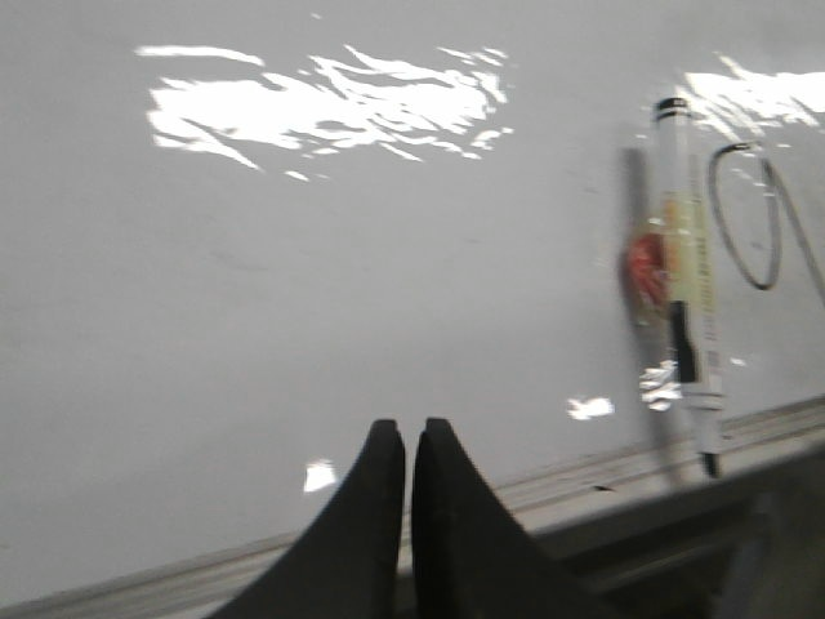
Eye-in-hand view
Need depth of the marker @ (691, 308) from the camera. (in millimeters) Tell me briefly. The distance from the camera to the marker @ (691, 308) is 223 mm.
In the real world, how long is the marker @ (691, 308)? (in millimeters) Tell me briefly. The object referred to as the marker @ (691, 308) is roughly 136 mm long.
